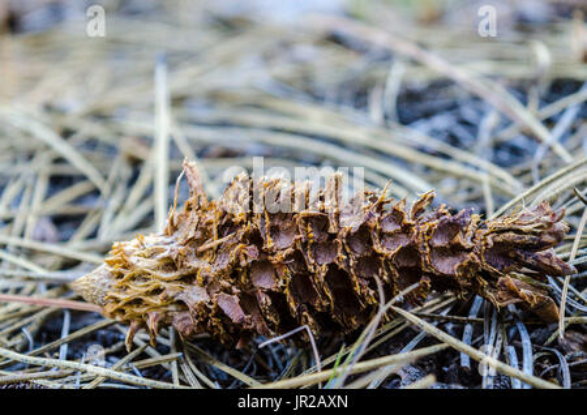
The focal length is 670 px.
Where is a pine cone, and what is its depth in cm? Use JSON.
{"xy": [316, 260], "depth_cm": 11.3}
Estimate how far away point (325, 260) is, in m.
0.11
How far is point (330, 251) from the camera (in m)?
0.11
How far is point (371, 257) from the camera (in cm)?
11.4
